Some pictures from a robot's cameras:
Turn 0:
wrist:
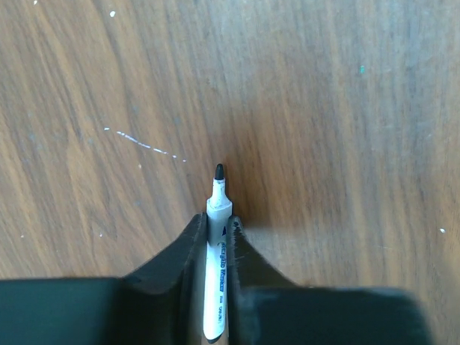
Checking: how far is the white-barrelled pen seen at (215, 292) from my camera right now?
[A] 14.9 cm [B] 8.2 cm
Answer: [A] 14.9 cm
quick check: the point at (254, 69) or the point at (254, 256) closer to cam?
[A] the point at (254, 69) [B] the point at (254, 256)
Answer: [B] the point at (254, 256)
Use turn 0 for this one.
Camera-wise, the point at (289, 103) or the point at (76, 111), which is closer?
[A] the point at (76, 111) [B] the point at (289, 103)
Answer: [B] the point at (289, 103)
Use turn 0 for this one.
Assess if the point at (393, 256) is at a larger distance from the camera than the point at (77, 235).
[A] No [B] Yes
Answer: [A] No
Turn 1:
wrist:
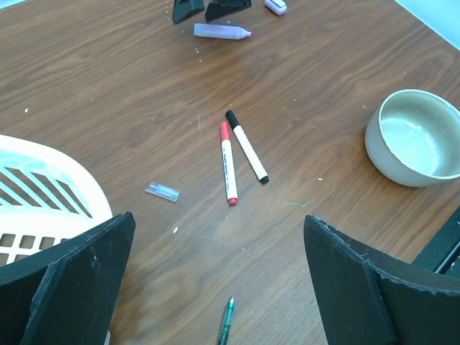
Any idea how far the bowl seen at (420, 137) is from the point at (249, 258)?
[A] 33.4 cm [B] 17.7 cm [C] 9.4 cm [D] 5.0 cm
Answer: [A] 33.4 cm
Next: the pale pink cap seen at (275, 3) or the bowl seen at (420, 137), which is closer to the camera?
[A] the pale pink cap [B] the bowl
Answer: [B] the bowl
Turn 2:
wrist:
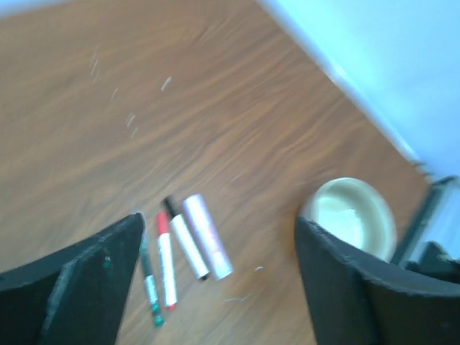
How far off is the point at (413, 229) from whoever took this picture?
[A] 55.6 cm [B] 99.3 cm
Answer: [A] 55.6 cm
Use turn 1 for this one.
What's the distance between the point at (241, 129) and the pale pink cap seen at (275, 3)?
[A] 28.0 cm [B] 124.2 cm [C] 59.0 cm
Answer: [A] 28.0 cm
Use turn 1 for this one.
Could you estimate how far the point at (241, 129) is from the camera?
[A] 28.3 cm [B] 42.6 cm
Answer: [B] 42.6 cm
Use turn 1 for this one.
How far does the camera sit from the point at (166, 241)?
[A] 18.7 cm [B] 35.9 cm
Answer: [B] 35.9 cm
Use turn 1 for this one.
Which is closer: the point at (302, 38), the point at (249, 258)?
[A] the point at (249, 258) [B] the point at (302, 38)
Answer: [A] the point at (249, 258)
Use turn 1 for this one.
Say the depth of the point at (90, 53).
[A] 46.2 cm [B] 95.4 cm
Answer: [A] 46.2 cm
